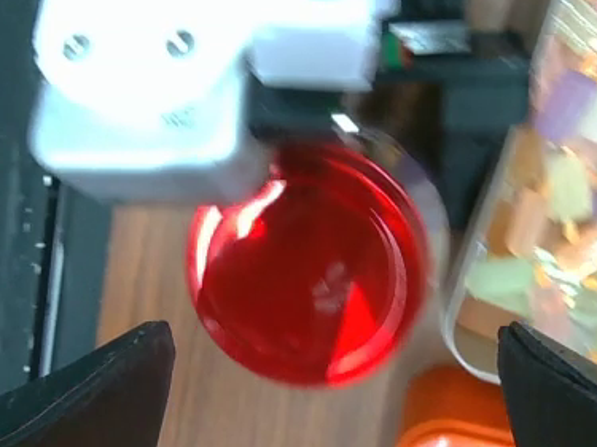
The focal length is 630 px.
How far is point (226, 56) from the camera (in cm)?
10.6
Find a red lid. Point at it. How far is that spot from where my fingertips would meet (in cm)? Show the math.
Where the fingertips would meet: pixel (331, 335), depth: about 14.9 cm
Red lid: pixel (309, 272), depth: about 15.6 cm
Ahead = object depth - fingertip depth = 15.6 - 14.9 = 0.7 cm
Right of the fingertips: about -0.6 cm
Down from the fingertips: about -1.5 cm
Straight-line distance = sqrt(ahead^2 + right^2 + down^2) = sqrt(0.7^2 + (-0.6)^2 + (-1.5)^2) = 1.8 cm
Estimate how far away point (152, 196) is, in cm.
12.6
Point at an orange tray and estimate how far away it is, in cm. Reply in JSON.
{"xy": [454, 408], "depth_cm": 26.1}
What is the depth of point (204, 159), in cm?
10.9
